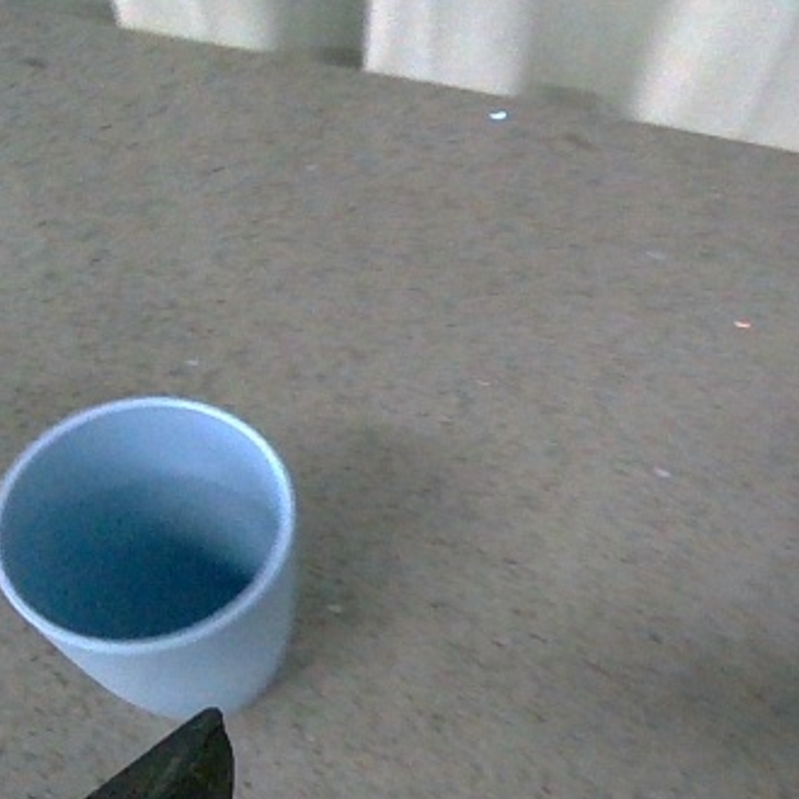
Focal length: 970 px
Query: Figure out whether the blue cup at <141, 524> lies left or right of the hand.
Result: Pretty sure it's left.
Query: The blue cup at <141, 524> — how far ahead of the fingertips along the approach axis? A rough figure will do.
Result: 19cm or so.
